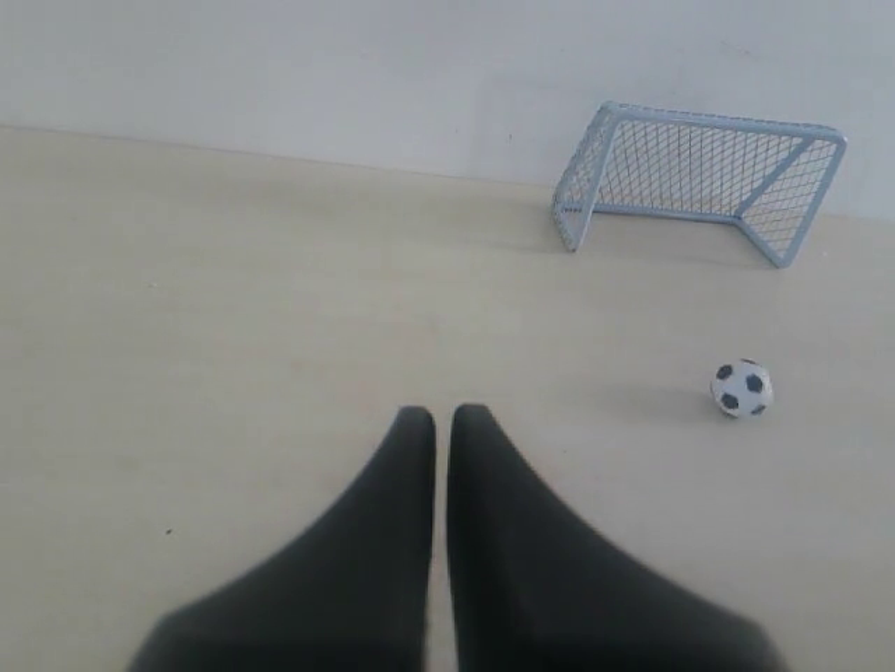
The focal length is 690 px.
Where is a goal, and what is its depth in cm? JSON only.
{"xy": [698, 174], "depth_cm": 67.5}
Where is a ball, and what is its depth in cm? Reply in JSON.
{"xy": [741, 388], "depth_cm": 41.5}
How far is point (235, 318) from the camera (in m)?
0.460
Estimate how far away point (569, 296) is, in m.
0.533
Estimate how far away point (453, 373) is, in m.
0.438
